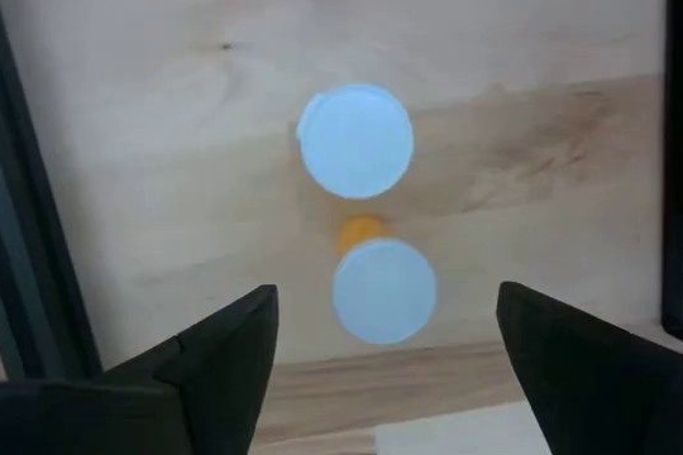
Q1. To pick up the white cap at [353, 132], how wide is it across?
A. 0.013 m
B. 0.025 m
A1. B

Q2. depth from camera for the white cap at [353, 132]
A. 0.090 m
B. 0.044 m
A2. A

